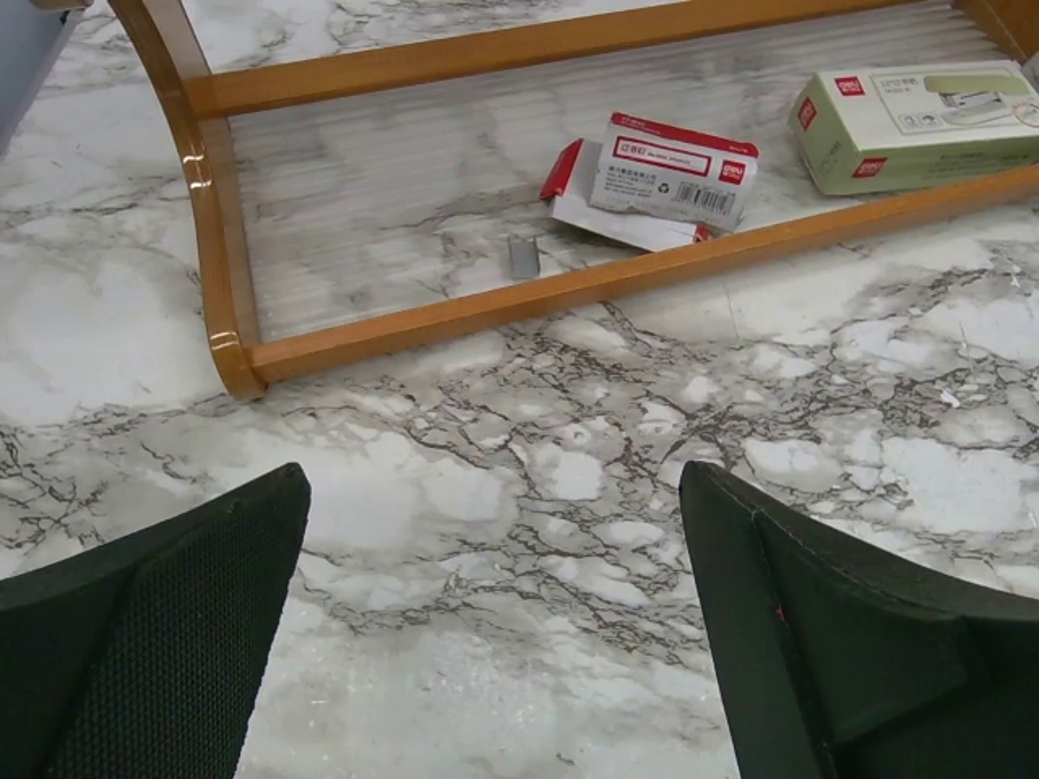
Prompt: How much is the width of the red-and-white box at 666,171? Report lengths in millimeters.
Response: 38 mm

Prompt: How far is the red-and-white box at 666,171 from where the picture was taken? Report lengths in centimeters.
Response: 28.0 cm

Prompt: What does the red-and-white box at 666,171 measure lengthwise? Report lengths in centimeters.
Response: 6.7 cm

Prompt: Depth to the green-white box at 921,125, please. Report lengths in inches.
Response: 11.9 in

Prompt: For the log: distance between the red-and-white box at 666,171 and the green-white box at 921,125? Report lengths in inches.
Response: 5.3 in

